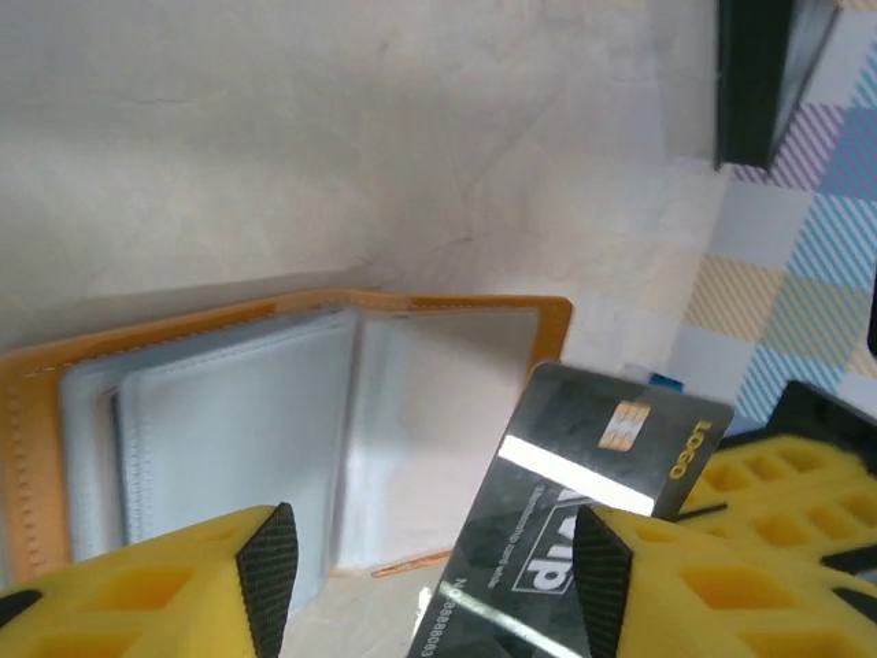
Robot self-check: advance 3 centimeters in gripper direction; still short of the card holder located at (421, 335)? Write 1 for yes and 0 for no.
1
